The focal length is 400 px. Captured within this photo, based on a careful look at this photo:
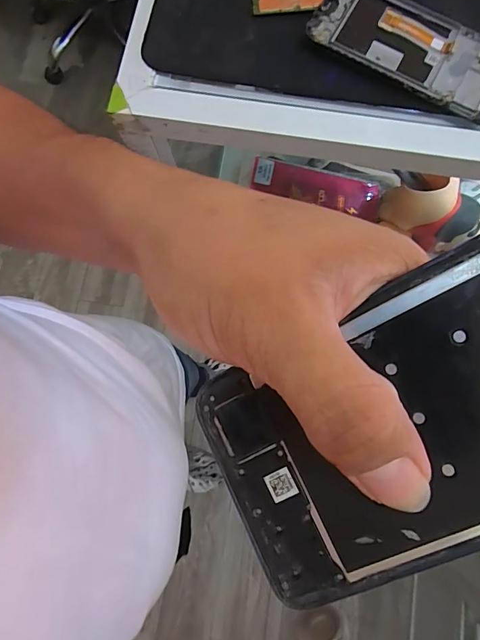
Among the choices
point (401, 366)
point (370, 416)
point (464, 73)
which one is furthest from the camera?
point (464, 73)

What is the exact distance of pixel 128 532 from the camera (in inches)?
10.04

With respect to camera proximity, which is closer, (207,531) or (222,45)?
(222,45)

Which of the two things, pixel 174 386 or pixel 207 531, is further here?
pixel 207 531

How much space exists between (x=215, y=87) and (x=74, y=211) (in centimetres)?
18.2

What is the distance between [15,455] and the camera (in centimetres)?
17.3

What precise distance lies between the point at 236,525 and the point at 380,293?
4.073ft

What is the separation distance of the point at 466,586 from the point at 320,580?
1.07 m

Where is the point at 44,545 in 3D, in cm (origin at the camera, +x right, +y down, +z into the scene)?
(-8.6, 10.0, 18.9)

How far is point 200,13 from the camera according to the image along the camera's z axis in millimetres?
317

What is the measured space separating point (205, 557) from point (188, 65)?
1252 millimetres

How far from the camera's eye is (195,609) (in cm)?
118.2

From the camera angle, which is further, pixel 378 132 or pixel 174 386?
pixel 174 386

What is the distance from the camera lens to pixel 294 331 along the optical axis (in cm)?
10.0

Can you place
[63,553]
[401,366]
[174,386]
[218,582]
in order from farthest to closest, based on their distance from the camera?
[218,582]
[174,386]
[63,553]
[401,366]

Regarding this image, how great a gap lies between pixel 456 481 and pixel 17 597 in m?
0.18

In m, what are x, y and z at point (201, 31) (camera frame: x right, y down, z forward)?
(-0.031, -0.232, 0.313)

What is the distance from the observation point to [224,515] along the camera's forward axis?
121.5 cm

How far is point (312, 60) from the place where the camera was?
0.29m

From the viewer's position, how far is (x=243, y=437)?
5.16 inches

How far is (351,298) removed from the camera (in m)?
0.12

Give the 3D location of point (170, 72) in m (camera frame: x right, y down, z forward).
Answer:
(-0.054, -0.195, 0.309)

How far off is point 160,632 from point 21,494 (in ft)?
4.18
